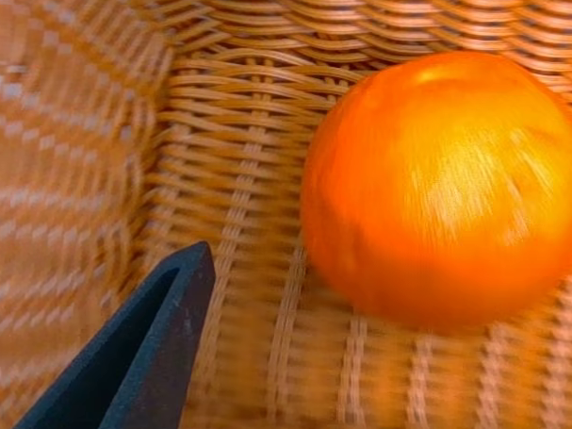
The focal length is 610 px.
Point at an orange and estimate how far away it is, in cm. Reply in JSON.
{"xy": [447, 184], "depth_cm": 14.5}
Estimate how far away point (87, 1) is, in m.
0.164
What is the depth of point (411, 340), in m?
0.207
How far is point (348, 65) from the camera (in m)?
0.208
